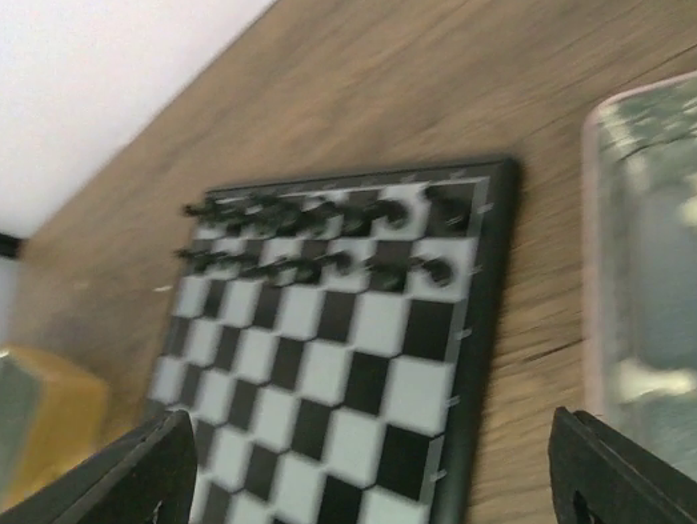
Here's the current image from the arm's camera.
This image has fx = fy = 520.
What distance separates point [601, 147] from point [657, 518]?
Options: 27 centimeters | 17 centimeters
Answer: 17 centimeters
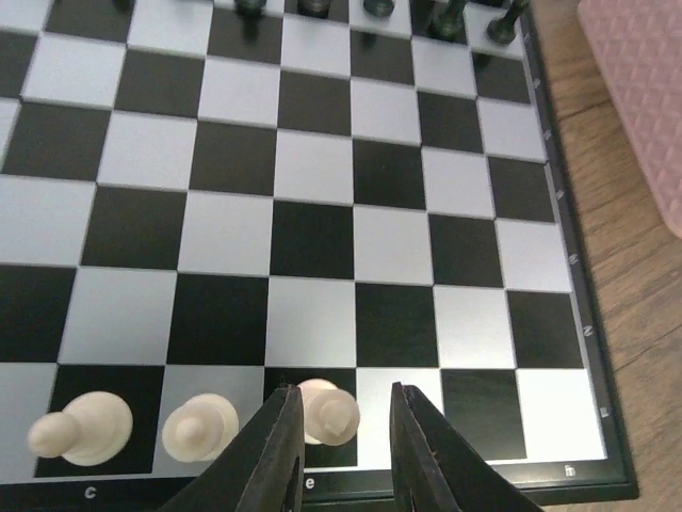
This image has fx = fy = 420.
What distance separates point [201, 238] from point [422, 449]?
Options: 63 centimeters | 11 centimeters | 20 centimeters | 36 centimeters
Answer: 11 centimeters
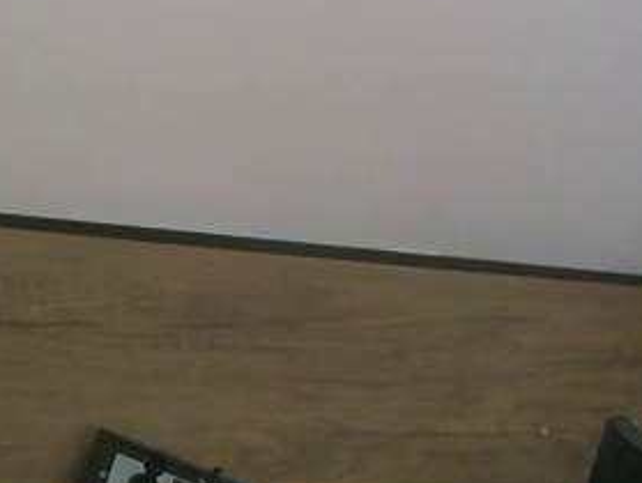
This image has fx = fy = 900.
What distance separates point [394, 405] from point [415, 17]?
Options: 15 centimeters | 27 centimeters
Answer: 27 centimeters
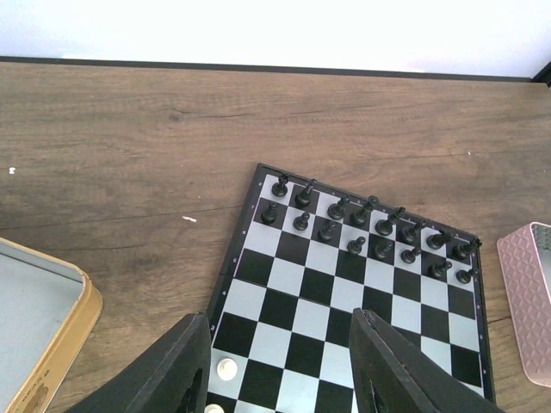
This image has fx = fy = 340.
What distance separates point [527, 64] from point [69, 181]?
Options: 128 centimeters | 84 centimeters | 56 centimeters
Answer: 84 centimeters
